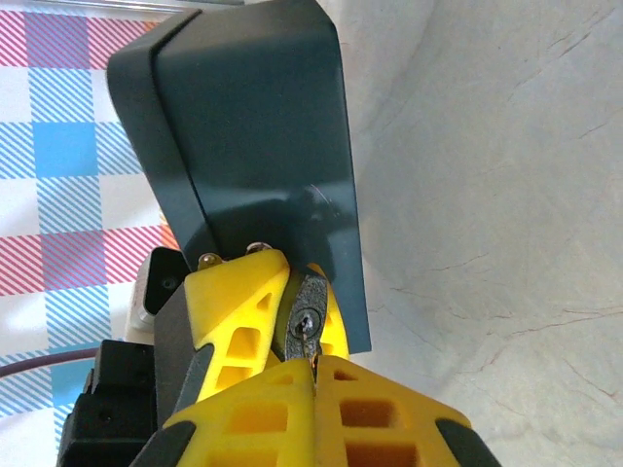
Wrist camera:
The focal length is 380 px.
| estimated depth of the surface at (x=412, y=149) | 20.5 centimetres |
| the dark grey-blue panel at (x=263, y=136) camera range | 12.2 centimetres |
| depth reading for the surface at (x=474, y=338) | 17.1 centimetres |
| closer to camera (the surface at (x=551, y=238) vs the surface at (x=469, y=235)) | The surface at (x=551, y=238) |
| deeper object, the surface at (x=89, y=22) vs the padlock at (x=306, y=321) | The surface at (x=89, y=22) |
